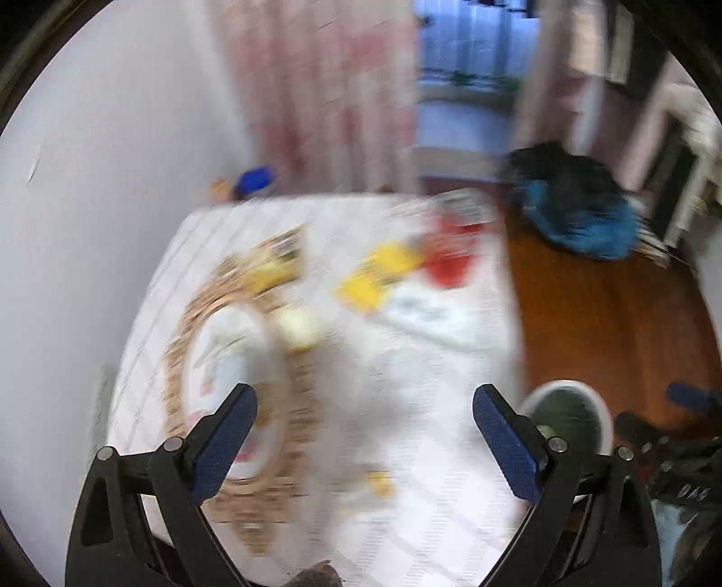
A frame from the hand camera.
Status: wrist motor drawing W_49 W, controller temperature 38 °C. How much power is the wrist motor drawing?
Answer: The wrist motor is drawing W_49 W.
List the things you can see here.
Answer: There is a table with a pale cloth, an ornate oval frame, some yellow packets, a red item, a curtain, a bin, a dark and blue bundle on the floor, and black gripper jaws.
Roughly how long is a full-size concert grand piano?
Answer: About 2.7 metres
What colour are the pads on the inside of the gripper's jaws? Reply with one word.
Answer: Blue
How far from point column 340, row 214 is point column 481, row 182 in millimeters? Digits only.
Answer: 1031
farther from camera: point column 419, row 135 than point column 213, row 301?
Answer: Yep
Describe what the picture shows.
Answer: A blurry view from above shows gripper jaws over a cloth-covered table with assorted small items on it, in a room with a curtain and a wooden-looking floor.
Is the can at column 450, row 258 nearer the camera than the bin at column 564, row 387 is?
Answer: Yep
